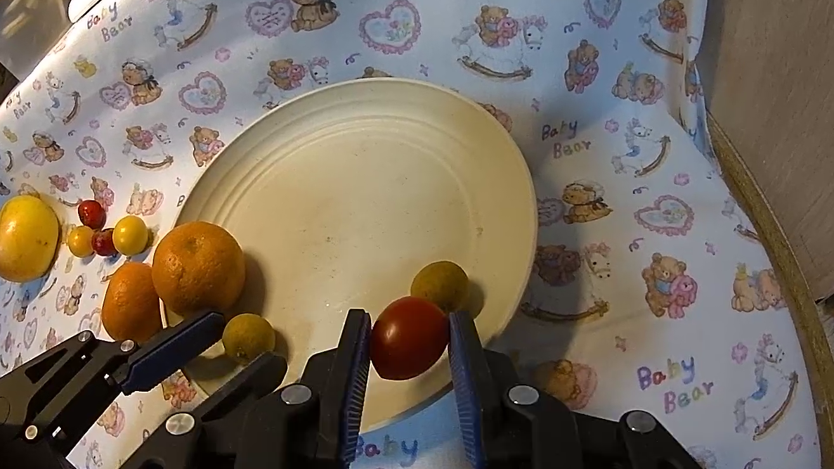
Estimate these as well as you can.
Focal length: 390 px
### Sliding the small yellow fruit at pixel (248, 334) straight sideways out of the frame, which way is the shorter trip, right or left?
Left

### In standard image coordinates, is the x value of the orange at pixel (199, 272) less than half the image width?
Yes

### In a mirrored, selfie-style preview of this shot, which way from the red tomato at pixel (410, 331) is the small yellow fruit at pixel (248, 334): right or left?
Right

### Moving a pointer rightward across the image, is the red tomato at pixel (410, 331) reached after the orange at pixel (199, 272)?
Yes

